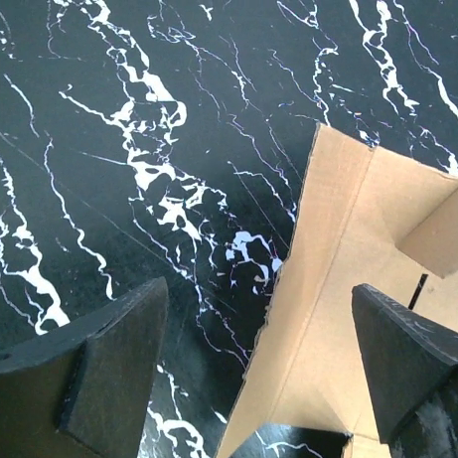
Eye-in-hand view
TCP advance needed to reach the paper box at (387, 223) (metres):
0.066
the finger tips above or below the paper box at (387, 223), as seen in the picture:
below
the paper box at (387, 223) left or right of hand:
right
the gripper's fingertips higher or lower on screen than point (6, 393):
higher
